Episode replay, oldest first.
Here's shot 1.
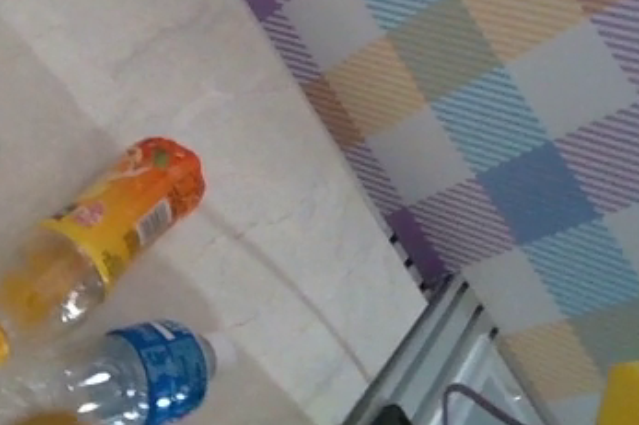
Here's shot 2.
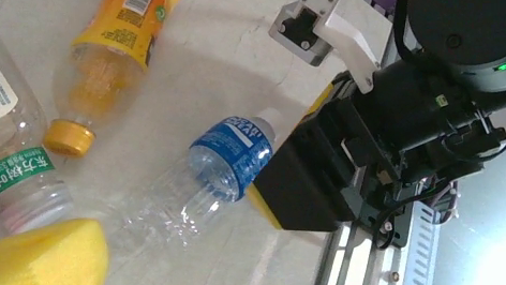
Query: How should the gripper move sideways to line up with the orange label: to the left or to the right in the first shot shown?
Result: Left
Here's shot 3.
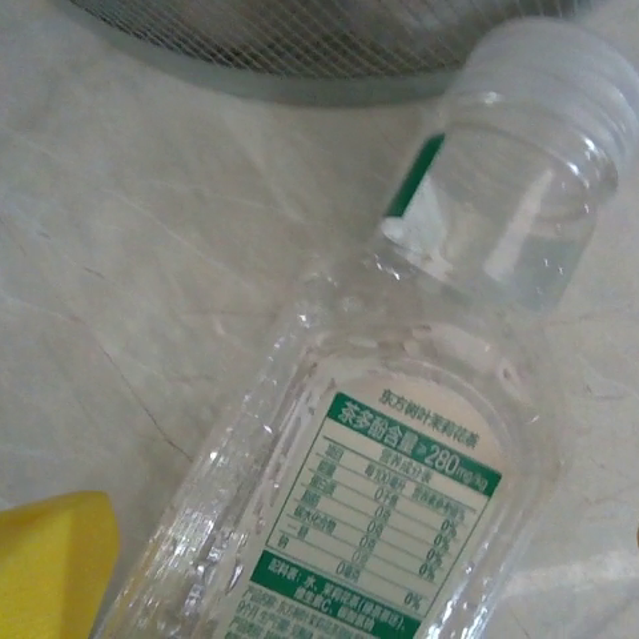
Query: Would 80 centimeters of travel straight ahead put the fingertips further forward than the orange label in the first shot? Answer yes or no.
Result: Yes
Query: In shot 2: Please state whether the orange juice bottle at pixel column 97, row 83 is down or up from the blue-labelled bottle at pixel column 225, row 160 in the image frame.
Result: Up
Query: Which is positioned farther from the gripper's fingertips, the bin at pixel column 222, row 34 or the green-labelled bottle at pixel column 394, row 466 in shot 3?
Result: The bin
